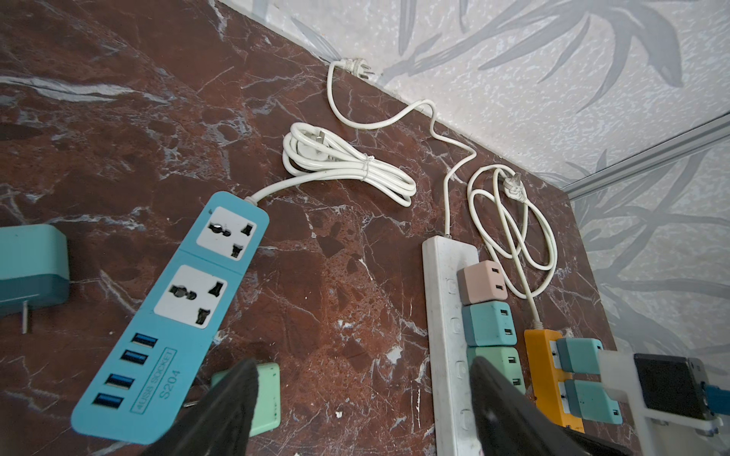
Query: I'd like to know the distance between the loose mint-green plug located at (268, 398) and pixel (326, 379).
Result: Measured point to point, the loose mint-green plug located at (268, 398) and pixel (326, 379) are 6 cm apart.
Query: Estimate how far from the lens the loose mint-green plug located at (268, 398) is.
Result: The loose mint-green plug located at (268, 398) sits 19 cm from the camera.
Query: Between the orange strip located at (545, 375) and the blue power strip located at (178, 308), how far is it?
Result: A straight line from the blue power strip located at (178, 308) to the orange strip located at (545, 375) would be 45 cm long.
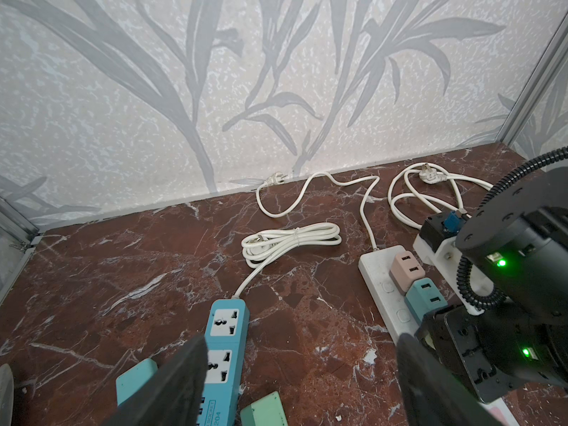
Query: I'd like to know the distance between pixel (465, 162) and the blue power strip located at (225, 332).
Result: Measured point to point, pixel (465, 162) and the blue power strip located at (225, 332) are 64 cm apart.
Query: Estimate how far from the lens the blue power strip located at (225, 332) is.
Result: The blue power strip located at (225, 332) sits 33 cm from the camera.
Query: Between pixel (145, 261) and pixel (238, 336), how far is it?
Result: A straight line from pixel (238, 336) to pixel (145, 261) would be 24 cm long.
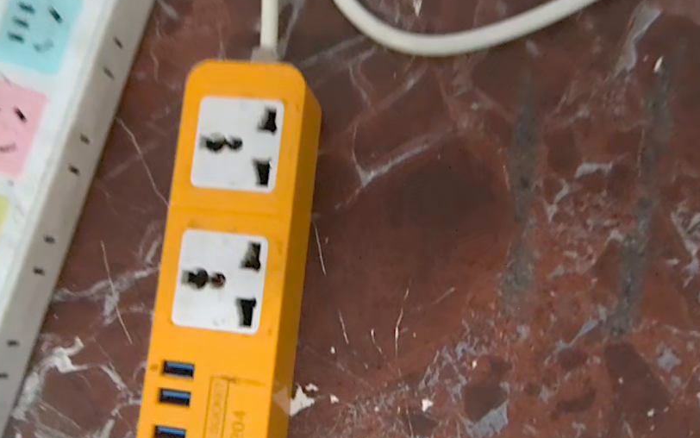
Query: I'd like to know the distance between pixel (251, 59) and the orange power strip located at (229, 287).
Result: Measured point to point, pixel (251, 59) and the orange power strip located at (229, 287) are 10 cm apart.
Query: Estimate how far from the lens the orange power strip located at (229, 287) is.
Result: The orange power strip located at (229, 287) sits 22 cm from the camera.
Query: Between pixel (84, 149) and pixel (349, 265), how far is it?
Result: A straight line from pixel (349, 265) to pixel (84, 149) would be 12 cm long.
